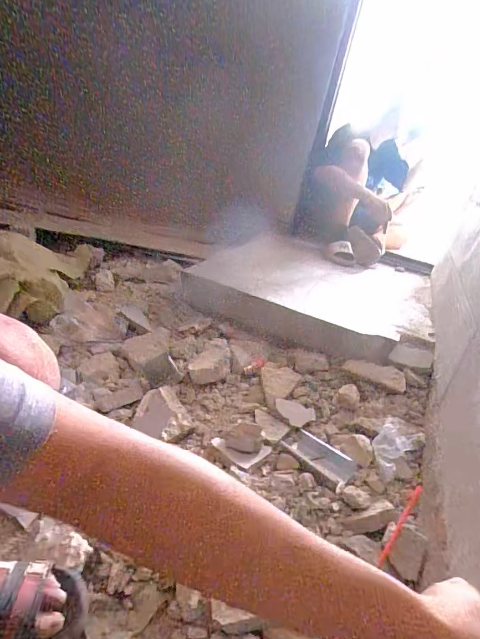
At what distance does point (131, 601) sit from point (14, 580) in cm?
15.6

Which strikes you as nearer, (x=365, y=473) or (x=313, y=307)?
(x=365, y=473)

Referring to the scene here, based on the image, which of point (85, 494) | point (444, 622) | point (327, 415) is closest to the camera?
point (85, 494)

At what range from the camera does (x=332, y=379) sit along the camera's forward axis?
40.55 inches

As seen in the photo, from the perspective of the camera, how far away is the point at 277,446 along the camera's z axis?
83.5cm

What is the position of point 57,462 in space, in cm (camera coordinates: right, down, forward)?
(-10.4, 8.2, 22.3)

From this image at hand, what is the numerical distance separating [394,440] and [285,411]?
0.815 feet

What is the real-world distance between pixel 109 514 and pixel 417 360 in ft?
3.081

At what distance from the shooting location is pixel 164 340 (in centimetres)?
115.2

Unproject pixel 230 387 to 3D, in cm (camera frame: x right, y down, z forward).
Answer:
(-2.5, 17.2, 99.0)

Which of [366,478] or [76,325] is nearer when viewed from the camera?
[366,478]

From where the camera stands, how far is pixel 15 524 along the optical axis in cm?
62.3

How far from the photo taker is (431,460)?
0.815 m

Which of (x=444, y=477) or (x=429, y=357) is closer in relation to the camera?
(x=444, y=477)

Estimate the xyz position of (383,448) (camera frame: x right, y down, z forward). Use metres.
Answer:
(0.312, 0.281, 0.848)

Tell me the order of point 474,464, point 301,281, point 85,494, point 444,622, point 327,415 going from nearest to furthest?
1. point 85,494
2. point 444,622
3. point 474,464
4. point 327,415
5. point 301,281

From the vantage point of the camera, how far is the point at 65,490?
231 millimetres

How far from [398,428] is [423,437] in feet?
0.182

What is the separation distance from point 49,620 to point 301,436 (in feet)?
1.856

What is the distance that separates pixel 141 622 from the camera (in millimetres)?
532

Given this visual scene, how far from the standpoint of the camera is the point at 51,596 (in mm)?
497

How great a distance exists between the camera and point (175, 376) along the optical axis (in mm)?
991

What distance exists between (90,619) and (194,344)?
70.1 cm
